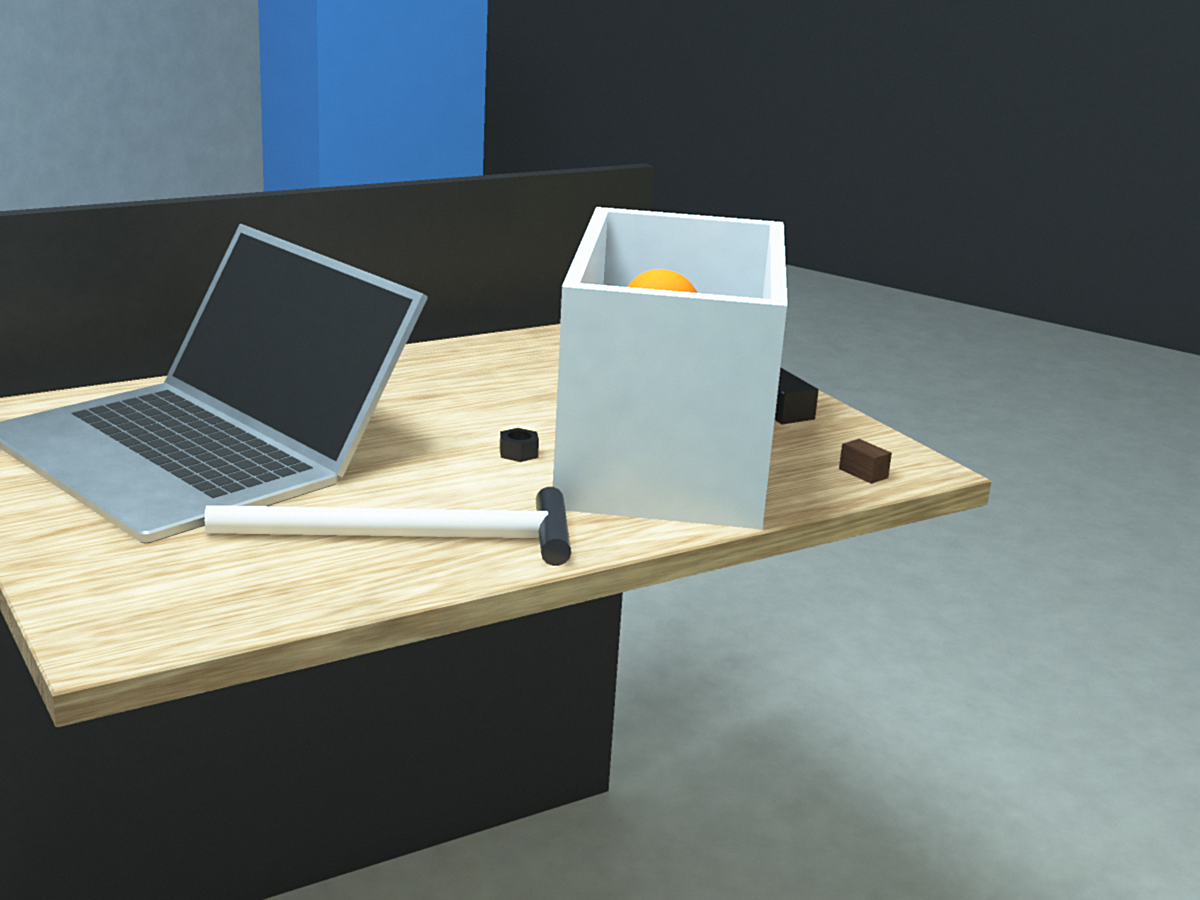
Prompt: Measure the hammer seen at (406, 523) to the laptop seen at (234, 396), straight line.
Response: 0.33 m

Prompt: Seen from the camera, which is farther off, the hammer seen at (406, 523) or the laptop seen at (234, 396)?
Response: the laptop

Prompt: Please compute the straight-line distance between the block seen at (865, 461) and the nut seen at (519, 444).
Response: 0.35 m

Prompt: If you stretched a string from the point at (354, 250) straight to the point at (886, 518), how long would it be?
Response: 0.75 m

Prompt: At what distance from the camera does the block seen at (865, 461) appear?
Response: 1.54 m

